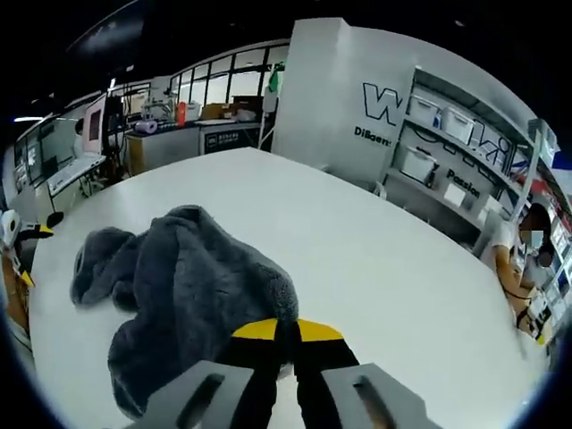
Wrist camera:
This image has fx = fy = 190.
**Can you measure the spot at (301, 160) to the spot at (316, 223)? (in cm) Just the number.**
216.8

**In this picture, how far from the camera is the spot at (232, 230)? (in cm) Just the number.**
40.6

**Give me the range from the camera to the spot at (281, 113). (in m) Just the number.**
2.266

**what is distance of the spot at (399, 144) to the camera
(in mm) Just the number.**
1611

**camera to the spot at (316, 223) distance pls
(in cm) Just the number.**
47.6

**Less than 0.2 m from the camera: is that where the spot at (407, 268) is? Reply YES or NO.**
NO

